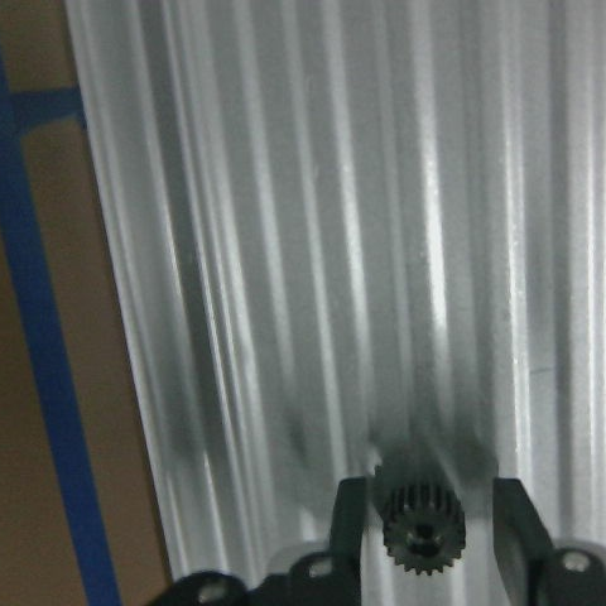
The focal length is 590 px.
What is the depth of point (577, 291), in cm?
14.8
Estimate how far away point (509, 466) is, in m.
0.159
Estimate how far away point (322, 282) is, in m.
0.148
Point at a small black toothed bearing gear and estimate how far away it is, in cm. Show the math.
Location: (424, 516)
Opposite edges: (422, 482), (426, 570)
Apparent size = √((426 - 422)² + (570 - 482)²) = 88 px
Physical size ≈ 2.2 cm
Distance = focal length × physical size / apparent size = 590 × 2.2 / 88 = 14.8 cm
